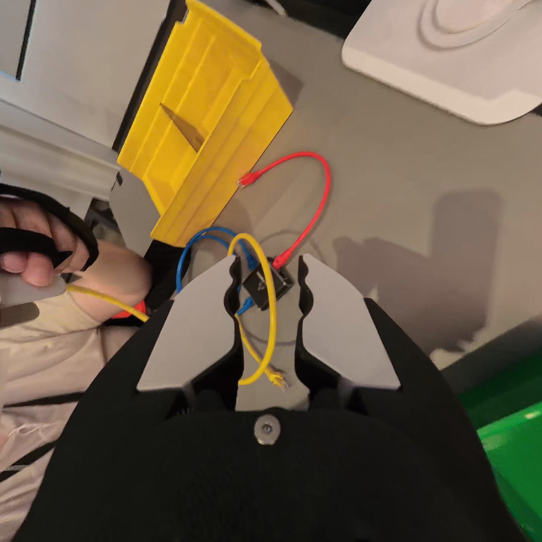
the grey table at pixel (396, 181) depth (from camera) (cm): 25.3
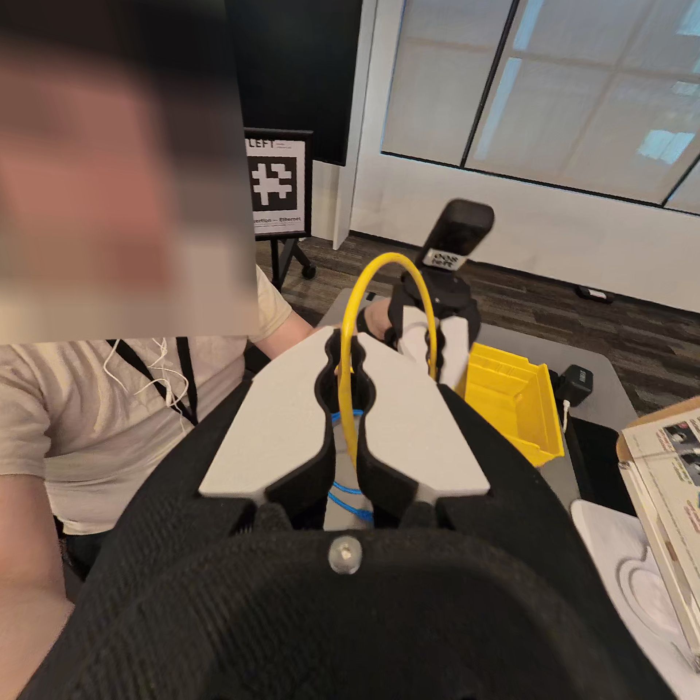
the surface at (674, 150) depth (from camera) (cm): 208.9
